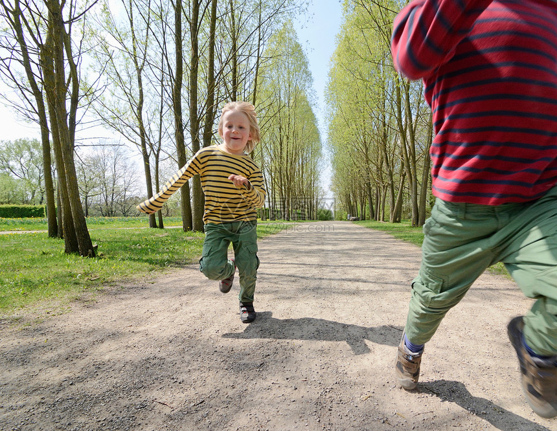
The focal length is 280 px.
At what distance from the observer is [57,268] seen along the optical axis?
4.54 metres

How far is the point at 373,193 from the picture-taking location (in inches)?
1446

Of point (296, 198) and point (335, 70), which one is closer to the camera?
point (335, 70)

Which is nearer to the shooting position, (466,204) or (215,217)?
(466,204)

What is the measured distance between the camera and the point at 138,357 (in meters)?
1.90

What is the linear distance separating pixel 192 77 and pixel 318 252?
6575 millimetres

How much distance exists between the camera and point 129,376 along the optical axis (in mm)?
1683

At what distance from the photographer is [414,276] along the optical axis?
13.2ft

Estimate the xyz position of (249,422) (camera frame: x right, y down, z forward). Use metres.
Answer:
(-0.14, 0.98, 1.31)

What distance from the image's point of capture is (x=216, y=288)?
3.58 metres

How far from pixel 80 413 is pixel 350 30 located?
1725 centimetres

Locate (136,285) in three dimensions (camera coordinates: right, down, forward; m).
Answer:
(-1.94, 0.96, 3.81)

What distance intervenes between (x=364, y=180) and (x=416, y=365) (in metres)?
26.4

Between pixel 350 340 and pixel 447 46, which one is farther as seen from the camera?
pixel 350 340

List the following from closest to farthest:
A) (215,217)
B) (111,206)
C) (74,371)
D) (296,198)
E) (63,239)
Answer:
(74,371) < (215,217) < (63,239) < (296,198) < (111,206)

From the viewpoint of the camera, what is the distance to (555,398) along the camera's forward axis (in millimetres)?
1002

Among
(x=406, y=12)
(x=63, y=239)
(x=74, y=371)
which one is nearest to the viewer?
(x=406, y=12)

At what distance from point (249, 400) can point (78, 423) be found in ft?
2.62

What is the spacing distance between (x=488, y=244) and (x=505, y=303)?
235 centimetres

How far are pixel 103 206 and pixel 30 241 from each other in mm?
47713

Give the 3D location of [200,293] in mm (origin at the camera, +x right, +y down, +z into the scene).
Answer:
(-944, 944, 3365)

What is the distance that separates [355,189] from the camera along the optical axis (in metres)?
37.2

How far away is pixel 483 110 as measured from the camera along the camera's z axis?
46.3 inches
